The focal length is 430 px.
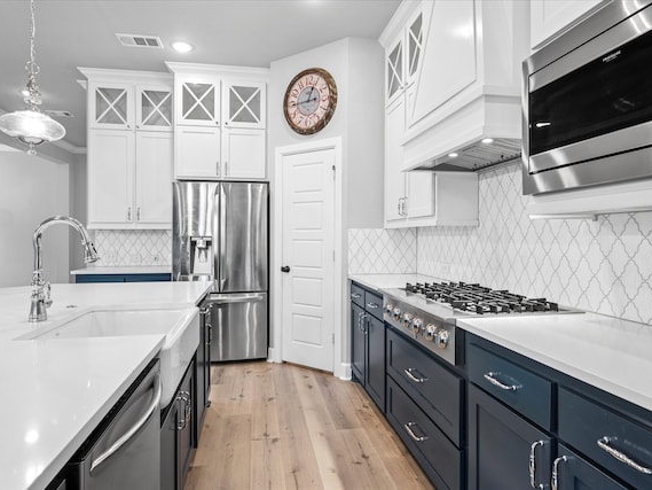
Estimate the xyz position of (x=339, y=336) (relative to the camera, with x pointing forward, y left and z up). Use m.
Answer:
(3.71, -0.12, -0.79)

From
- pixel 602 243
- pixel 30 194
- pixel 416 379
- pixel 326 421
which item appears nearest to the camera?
pixel 602 243

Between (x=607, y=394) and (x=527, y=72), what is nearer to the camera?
(x=607, y=394)

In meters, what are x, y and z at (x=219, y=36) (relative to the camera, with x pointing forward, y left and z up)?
(3.67, 0.91, 1.77)

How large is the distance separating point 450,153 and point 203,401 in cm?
195

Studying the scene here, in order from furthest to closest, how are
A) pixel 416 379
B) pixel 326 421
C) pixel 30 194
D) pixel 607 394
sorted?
1. pixel 30 194
2. pixel 326 421
3. pixel 416 379
4. pixel 607 394

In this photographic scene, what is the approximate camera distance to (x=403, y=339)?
234 cm

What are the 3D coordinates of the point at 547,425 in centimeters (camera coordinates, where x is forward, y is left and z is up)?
(119, -61, -50)

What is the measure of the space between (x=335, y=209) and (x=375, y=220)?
14.3 inches

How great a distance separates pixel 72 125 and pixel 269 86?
3817 millimetres

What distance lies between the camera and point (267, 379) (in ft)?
12.1

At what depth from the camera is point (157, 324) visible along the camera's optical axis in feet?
6.76

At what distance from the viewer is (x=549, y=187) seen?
1505 mm

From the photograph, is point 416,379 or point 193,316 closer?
point 193,316

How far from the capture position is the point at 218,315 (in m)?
4.11

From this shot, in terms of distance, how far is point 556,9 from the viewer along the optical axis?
4.71 ft

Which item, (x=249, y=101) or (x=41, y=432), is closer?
(x=41, y=432)

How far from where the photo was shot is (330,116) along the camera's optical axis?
3.80 meters

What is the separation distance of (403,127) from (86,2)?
8.18ft

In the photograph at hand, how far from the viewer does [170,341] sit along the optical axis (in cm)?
140

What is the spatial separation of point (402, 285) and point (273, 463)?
1.37 metres

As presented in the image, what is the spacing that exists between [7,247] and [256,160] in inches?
219

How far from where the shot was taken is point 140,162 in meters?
4.50
